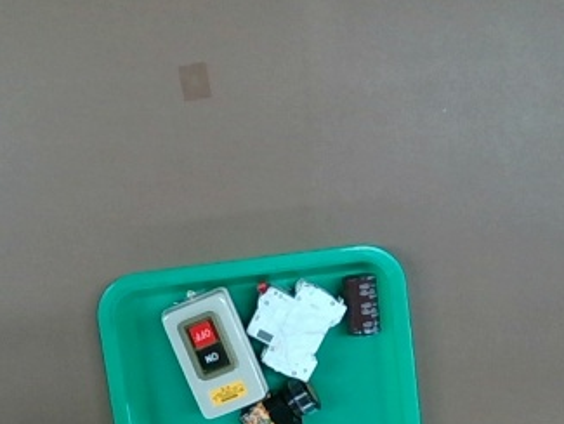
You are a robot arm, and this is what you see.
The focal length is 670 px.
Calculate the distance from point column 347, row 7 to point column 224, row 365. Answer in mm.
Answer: 316 mm
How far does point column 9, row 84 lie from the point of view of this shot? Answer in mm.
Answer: 575 mm
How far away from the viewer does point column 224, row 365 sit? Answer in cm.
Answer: 54.2 cm
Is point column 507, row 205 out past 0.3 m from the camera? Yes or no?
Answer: Yes
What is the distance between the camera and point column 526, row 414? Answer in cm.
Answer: 60.7 cm
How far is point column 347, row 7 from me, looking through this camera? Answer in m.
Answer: 0.588 m
